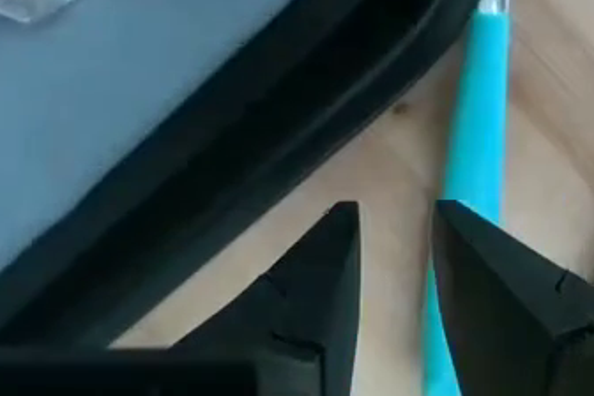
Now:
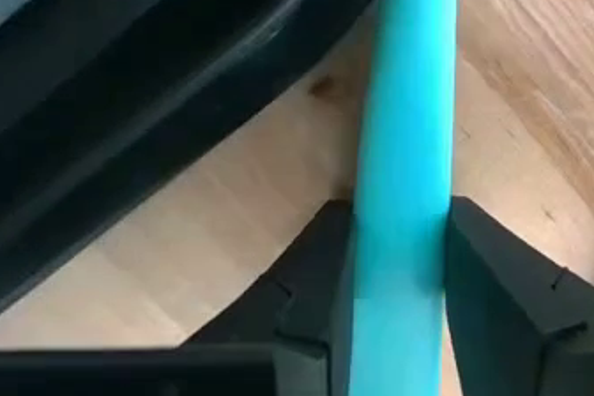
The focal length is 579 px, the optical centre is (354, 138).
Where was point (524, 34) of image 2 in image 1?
[531, 66]
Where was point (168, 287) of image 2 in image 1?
hidden
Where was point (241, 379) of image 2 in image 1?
on the gripper
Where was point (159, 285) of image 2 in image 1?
hidden
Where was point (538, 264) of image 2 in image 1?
on the gripper
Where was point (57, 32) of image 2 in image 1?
[236, 81]
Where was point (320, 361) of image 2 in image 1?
on the gripper
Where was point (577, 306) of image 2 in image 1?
on the gripper
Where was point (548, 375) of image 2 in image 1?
on the gripper
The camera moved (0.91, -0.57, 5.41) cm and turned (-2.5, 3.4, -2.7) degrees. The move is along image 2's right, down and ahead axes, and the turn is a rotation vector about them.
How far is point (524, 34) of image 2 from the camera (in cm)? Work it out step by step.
In image 1: (531, 66)
Lens distortion: small
With the camera's turn undone = (531, 66) rotated by (2.5, -3.4, 2.7) degrees = (499, 49)
Disparity in x = 499 - 524 = -25 px
Pixels from centre = 499 - 354 = 145 px
Depth = (focal length * move right - pixels from centre * move ahead) / disparity = (579 * 0.91 - 145 * 5.41) / (-25) = (526.89 - 784.45) / (-25) = -257.56 / (-25) = 10.3 cm
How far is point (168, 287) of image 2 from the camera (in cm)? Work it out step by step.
In image 1: hidden, so can't triangulate
Depth: about 11.0 cm
